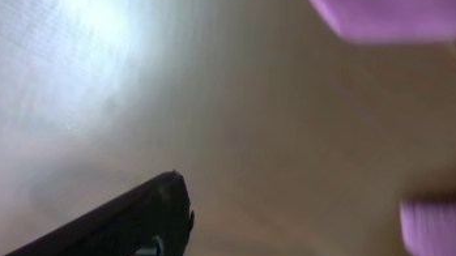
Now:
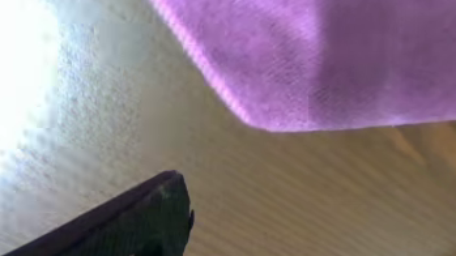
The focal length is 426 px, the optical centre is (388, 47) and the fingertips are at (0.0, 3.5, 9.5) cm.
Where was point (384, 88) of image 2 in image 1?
[442, 9]
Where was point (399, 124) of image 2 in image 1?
[454, 39]
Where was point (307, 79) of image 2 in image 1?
[383, 3]
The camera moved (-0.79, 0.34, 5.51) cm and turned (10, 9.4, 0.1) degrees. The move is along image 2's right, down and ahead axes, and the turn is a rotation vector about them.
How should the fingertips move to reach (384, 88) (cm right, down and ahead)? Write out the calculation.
In image 1: (442, 9)
Lens distortion: small, but the shift is too small to rely on once the turn is undone
Depth ≈ 19.2 cm
Right of the camera = (x - centre x) × depth / focal length = (384 - 388) × 19.2 / 426 = -0.2 cm
Down from the camera = (y - centre y) × depth / focal length = (88 - 47) × 19.2 / 426 = 1.8 cm
From the fingertips = (right, down, depth) - fingertips = (-0.2, 1.8, 19.2) - (0.0, 3.5, 9.5) = (-0.2, -1.7, 9.7) cm
Between the fingers? no
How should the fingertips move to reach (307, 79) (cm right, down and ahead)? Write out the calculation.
In image 1: (383, 3)
Lens distortion: small
Without the rotation = (383, 3) rotated by (-10, -9.4, -0.1) degrees = (312, 78)
Parallax in x = 312 - 307 = 5 px, too small to triangulate
Depth ≈ 18.0 cm
Right of the camera = (x - centre x) × depth / focal length = (307 - 388) × 18.0 / 426 = -3.4 cm
Down from the camera = (y - centre y) × depth / focal length = (79 - 47) × 18.0 / 426 = 1.4 cm
From the fingertips = (right, down, depth) - fingertips = (-3.4, 1.4, 18.0) - (0.0, 3.5, 9.5) = (-3.4, -2.1, 8.5) cm
Between the fingers? no
